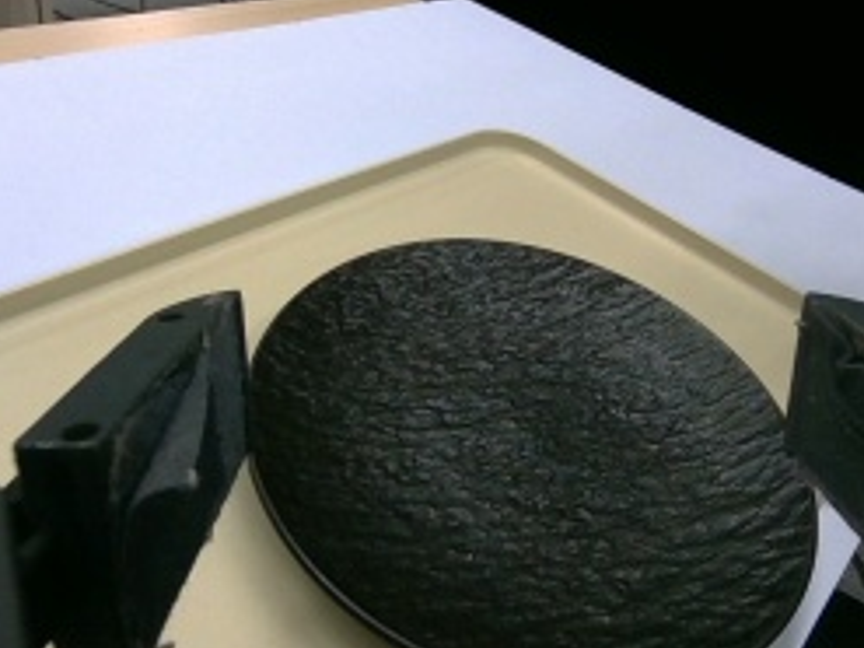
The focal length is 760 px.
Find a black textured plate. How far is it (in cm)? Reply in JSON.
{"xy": [533, 492], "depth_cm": 27.0}
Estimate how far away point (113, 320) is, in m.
0.31
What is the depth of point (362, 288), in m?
0.32
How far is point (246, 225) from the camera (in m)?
0.37
